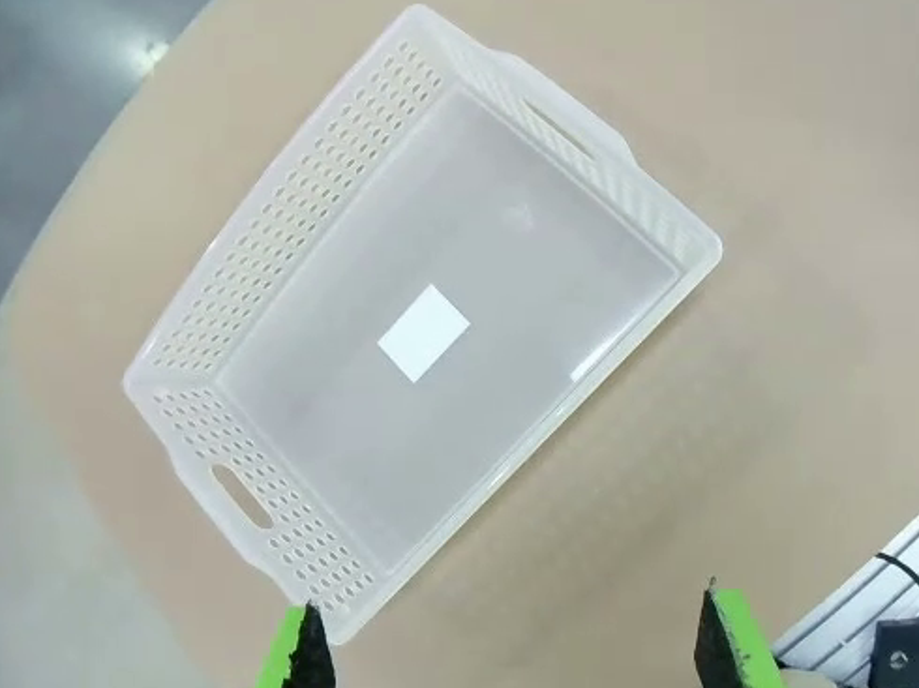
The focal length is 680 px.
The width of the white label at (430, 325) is 5 cm.
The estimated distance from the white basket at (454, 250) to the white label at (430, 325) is 5 cm.
